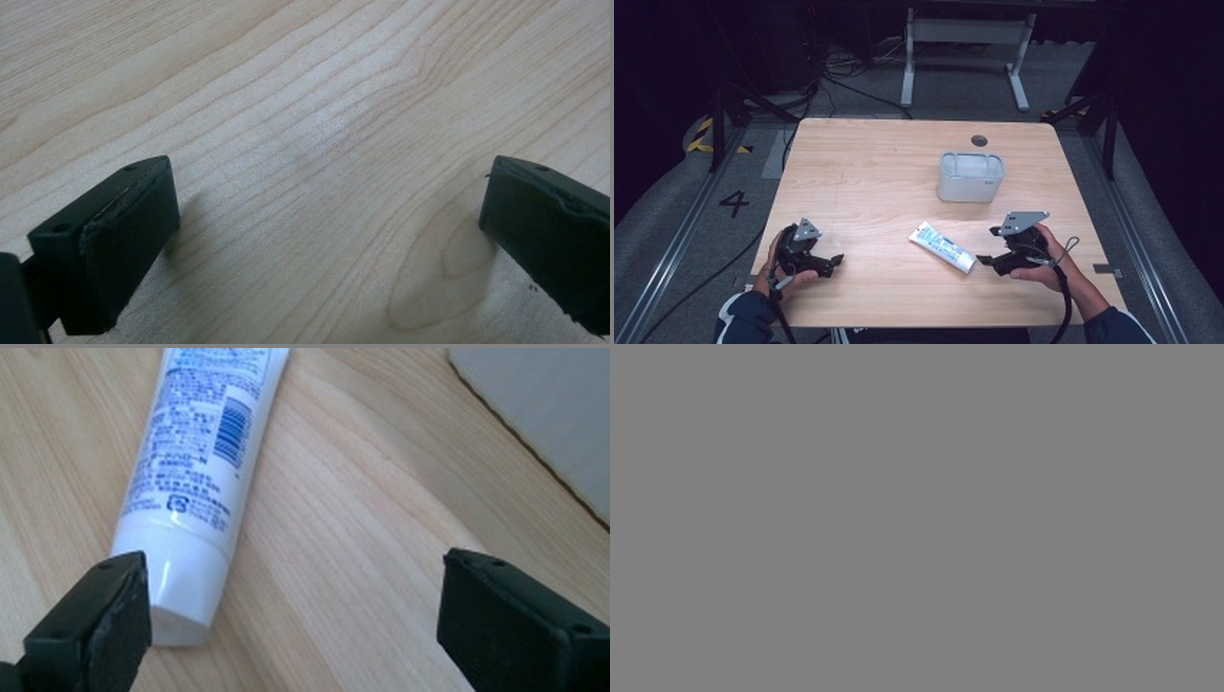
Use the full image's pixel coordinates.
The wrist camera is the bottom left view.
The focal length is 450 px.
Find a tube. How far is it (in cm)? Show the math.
Position in the image: (197, 474)
Opposite edges: (134, 467), (249, 495)
Apparent size = sqrt((249 - 134)^2 + (495 - 467)^2) = 118 px
Actual size: about 4.1 cm
Distance = focal length * actual size / apparent size = 450 * 4.1 / 118 = 15.6 cm
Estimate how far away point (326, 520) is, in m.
0.18
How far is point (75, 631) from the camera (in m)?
0.07
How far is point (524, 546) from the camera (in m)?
0.18
